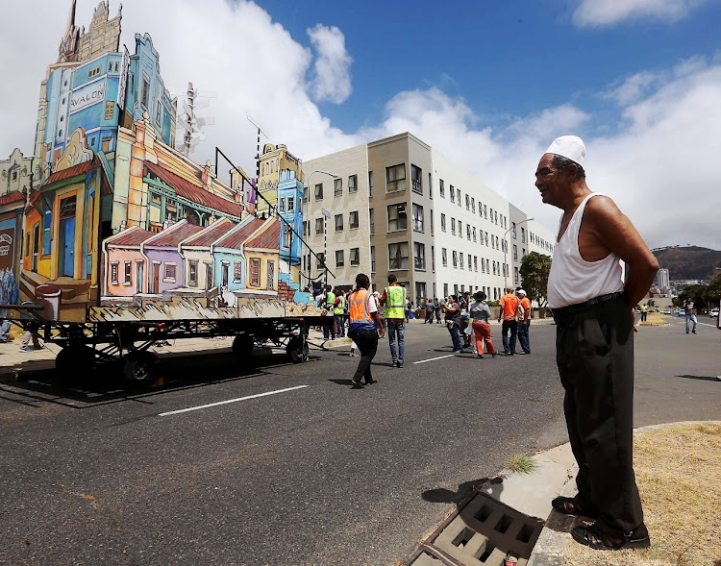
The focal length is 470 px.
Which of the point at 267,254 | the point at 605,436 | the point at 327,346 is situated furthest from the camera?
the point at 327,346

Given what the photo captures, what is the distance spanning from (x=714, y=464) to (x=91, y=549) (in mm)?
4254

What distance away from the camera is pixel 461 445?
4.40 m

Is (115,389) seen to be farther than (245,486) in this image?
Yes

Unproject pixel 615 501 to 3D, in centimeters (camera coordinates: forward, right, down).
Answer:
(230, 126, 108)

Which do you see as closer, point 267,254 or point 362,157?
point 267,254

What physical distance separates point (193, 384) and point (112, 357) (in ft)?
4.44

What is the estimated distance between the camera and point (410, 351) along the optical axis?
13.5 metres

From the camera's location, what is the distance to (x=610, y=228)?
2307 millimetres

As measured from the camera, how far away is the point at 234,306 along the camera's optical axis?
7.88m

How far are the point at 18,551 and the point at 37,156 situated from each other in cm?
591

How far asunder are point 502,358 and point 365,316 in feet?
17.3

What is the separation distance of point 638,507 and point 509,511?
820mm

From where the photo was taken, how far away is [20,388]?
729 centimetres

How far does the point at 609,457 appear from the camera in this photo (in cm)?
230

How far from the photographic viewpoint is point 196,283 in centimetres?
721

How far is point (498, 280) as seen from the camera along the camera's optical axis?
5597 centimetres

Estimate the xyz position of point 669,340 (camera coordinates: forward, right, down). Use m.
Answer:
(18.69, 12.41, 2.32)

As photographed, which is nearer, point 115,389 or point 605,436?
point 605,436

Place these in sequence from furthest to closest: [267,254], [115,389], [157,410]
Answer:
1. [267,254]
2. [115,389]
3. [157,410]

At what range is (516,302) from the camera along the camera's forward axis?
40.2ft

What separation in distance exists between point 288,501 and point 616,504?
1.99m

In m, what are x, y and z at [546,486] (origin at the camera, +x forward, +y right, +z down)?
(3.29, 1.31, 1.44)
